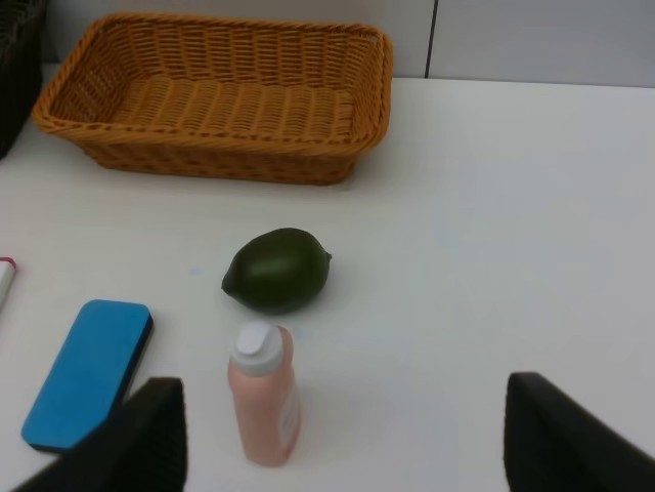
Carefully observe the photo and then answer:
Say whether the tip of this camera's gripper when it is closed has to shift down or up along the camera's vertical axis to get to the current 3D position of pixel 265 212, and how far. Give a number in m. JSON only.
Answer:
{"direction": "up", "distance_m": 0.062}

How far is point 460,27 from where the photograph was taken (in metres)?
0.587

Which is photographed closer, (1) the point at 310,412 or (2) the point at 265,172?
(1) the point at 310,412

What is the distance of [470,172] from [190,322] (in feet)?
0.898

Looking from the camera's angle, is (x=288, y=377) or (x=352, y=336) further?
(x=352, y=336)

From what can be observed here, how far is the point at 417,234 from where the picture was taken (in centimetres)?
49.9

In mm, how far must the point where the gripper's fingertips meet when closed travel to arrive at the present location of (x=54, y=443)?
52

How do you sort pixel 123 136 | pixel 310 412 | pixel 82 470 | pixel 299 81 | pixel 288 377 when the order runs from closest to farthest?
pixel 82 470
pixel 288 377
pixel 310 412
pixel 123 136
pixel 299 81

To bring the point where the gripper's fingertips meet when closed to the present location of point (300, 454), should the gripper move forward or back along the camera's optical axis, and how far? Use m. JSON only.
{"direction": "forward", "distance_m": 0.264}

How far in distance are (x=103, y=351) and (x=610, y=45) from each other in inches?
20.50

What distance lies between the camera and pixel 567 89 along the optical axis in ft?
2.035

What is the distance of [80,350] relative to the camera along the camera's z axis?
411 millimetres

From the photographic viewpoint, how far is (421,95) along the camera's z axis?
2.017 ft

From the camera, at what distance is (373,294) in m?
0.460

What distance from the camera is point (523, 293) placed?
461mm

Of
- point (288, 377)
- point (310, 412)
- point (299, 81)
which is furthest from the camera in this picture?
point (299, 81)

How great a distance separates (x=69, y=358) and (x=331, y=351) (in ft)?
0.568

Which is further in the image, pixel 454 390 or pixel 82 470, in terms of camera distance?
pixel 454 390

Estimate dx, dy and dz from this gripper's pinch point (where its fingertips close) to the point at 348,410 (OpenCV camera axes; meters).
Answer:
(0.010, 0.073, 0.282)

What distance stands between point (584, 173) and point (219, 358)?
35.1 centimetres

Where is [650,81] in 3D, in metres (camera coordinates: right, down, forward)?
(0.320, -0.166, 0.613)

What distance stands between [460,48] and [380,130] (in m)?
0.185

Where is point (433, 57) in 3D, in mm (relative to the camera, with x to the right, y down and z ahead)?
(107, -190, 615)

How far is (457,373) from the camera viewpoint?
41.9cm

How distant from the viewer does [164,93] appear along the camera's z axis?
0.614m

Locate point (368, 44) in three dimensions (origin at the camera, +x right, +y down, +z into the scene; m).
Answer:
(0.040, -0.187, 0.565)

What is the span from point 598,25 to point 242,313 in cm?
42.0
